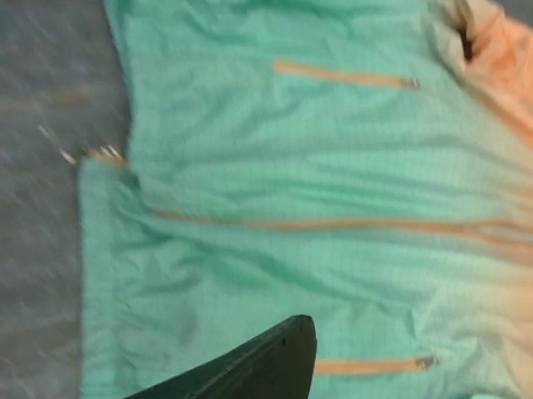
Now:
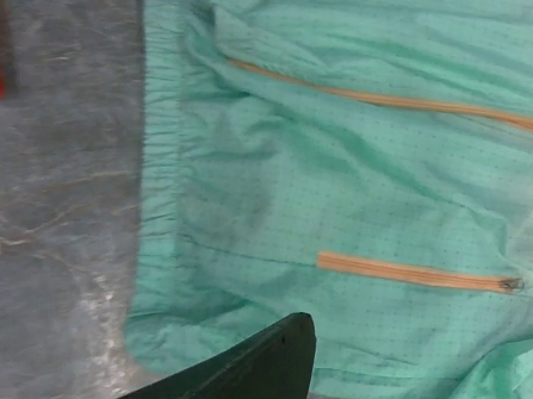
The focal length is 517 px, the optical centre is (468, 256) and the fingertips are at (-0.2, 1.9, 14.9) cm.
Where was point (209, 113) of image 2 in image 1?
[139, 257]
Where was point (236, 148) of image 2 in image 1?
[165, 282]
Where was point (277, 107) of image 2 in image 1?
[198, 244]
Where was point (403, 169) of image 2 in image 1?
[313, 278]
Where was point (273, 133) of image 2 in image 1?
[196, 266]
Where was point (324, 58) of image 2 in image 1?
[235, 199]
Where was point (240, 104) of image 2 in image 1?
[166, 246]
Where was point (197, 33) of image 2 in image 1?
[125, 196]
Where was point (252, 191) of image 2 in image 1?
[181, 315]
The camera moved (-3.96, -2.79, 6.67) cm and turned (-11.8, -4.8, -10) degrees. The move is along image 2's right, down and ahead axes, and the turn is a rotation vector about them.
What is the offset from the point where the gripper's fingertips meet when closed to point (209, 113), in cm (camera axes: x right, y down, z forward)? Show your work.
In image 1: (139, 257)
Lens distortion: small, but the shift is too small to rely on once the turn is undone
Estimated depth ~ 30.5 cm
Right of the camera ~ -15.4 cm
Down from the camera ~ -8.6 cm
Offset = (right, down, depth) - fingertips = (-15.4, -8.6, 30.5) - (-0.2, 1.9, 14.9) = (-15.2, -10.5, 15.6) cm
Between the fingers? no
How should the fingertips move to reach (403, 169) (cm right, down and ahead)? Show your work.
In image 1: (313, 278)
Lens distortion: small
Without the rotation = (313, 278) rotated by (11.8, 4.8, 10) degrees = (365, 148)
Parallax in x = 365 - 403 = -38 px
Pixels from centre = 365 - 468 = -103 px
Depth = (focal length * move right - pixels from centre * move ahead) / parallax = (517 * (-3.96) - (-103) * 6.67) / (-38) = (-2047.32 - (-687.01)) / (-38) = -1360.31 / (-38) = 35.8 cm
Right of the camera = (x - centre x) * depth / focal length = (403 - 468) * 35.8 / 517 = -4.5 cm
Down from the camera = (y - centre y) * depth / focal length = (169 - 256) * 35.8 / 517 = -6.0 cm
Offset = (right, down, depth) - fingertips = (-4.5, -6.0, 35.8) - (-0.2, 1.9, 14.9) = (-4.3, -7.9, 20.9) cm
Between the fingers? no
